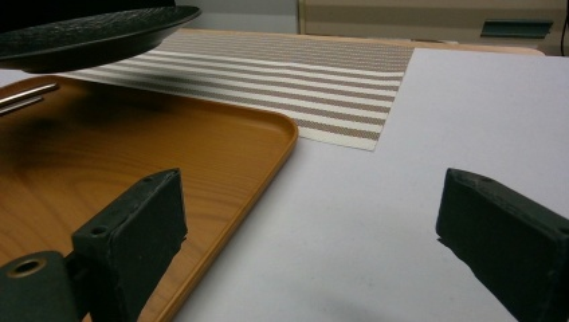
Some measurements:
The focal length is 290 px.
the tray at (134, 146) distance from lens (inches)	10
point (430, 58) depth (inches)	14
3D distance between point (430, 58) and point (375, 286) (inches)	12
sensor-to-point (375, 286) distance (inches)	6
